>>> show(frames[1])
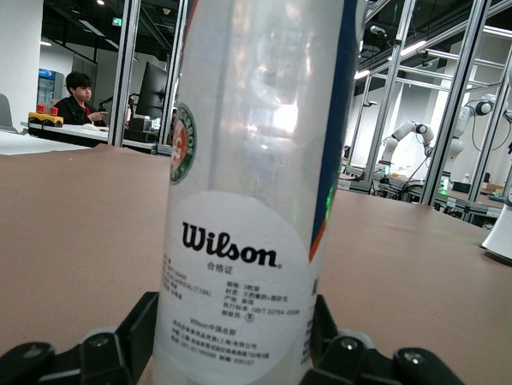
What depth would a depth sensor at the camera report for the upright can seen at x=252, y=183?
11.5 cm
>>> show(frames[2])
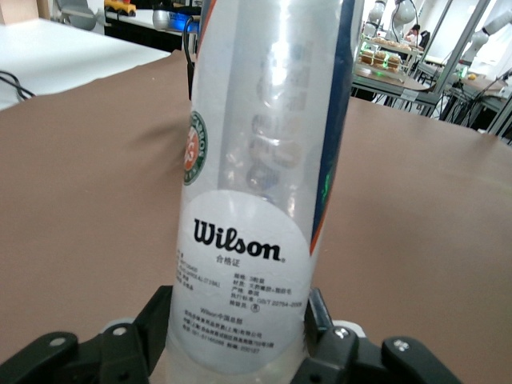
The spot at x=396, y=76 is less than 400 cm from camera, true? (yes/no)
yes
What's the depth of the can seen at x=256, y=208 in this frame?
11.0 cm
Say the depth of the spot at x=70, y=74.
72.1 cm
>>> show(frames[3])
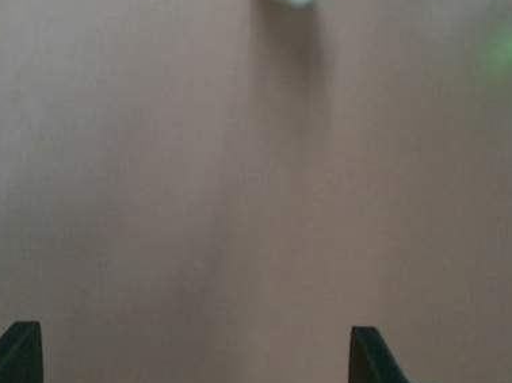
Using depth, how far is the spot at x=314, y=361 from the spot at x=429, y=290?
14.4 cm
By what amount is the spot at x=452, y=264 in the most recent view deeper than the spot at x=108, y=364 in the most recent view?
19.1 cm
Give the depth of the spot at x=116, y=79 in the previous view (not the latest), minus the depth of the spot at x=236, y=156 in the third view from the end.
63.0 cm
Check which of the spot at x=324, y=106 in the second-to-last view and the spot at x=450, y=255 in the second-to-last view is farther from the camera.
the spot at x=450, y=255 in the second-to-last view
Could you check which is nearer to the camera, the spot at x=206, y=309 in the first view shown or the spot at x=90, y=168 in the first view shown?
the spot at x=206, y=309 in the first view shown
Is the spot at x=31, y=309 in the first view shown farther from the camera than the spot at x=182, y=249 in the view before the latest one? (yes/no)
yes
